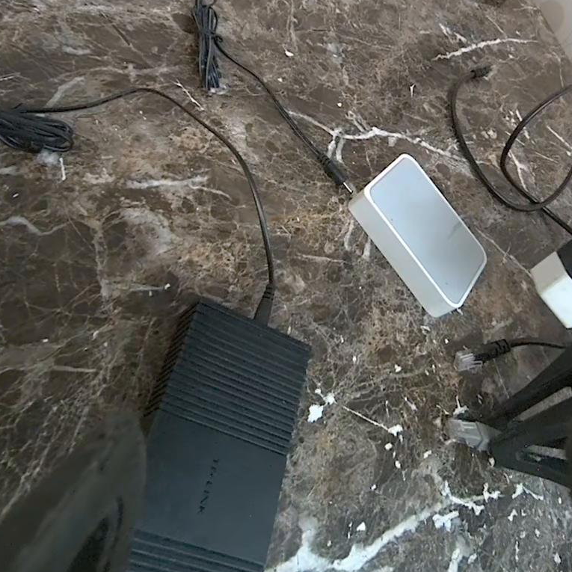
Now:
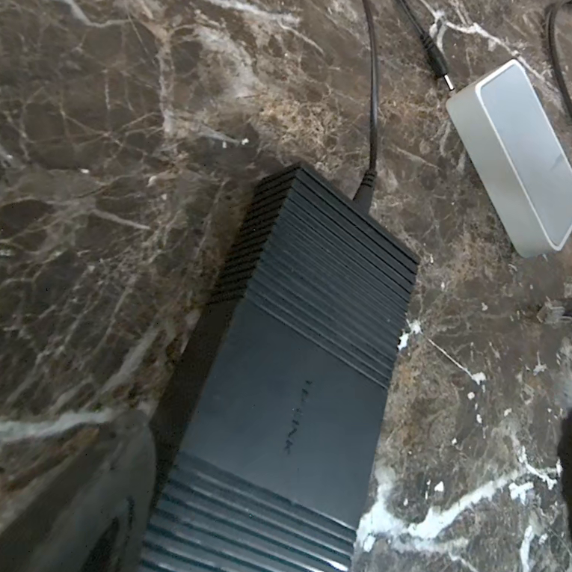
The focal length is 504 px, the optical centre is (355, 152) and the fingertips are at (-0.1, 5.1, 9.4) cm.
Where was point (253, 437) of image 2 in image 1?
[173, 508]
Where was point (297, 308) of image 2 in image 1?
[204, 408]
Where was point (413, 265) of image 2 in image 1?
[307, 353]
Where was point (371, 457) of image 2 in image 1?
[281, 510]
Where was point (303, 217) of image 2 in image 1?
[205, 339]
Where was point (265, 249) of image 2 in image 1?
[174, 370]
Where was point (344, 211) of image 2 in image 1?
[240, 326]
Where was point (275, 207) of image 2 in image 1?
[183, 336]
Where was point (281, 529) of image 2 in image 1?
[199, 570]
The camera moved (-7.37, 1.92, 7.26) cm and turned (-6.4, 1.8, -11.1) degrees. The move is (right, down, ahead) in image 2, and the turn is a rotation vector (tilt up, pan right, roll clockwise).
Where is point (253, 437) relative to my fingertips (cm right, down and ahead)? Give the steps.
In image 1: (173, 508)
Lens distortion: small
With the camera's turn undone = (173, 508) rotated by (6.4, -1.8, 11.1) degrees = (110, 394)
Disparity in x = 110 − 253 = -143 px
Pixels from centre = 110 − 355 = -245 px
Depth = (focal length × move right − pixels from centre × move ahead) / disparity = (504 × (-7.37) − (-245) × 7.26) / (-143) = (-3714.48 − (-1778.7)) / (-143) = -1935.78 / (-143) = 13.5 cm
Right of the camera ≈ -2.7 cm
Down from the camera ≈ 7.1 cm
Offset = (right, down, depth) − fingertips = (-2.7, 7.1, 13.5) − (-0.1, 5.1, 9.4) = (-2.6, 2.0, 4.1) cm
If I closed now, would that point be between the fingertips? no
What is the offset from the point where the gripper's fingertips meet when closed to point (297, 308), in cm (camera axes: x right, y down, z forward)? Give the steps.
In image 1: (204, 408)
Lens distortion: small
With the camera's turn undone = (204, 408) rotated by (6.4, -1.8, 11.1) degrees = (154, 310)
Disparity in x = 154 − 297 = -143 px
Pixels from centre = 154 − 355 = -201 px
Depth = (focal length × move right − pixels from centre × move ahead) / disparity = (504 × (-7.37) − (-201) × 7.26) / (-143) = (-3714.48 − (-1459.26)) / (-143) = -2255.22 / (-143) = 15.8 cm
Right of the camera ≈ -1.8 cm
Down from the camera ≈ 4.5 cm
Offset = (right, down, depth) − fingertips = (-1.8, 4.5, 15.8) − (-0.1, 5.1, 9.4) = (-1.7, -0.6, 6.4) cm
If I closed now, would that point be between the fingertips? no
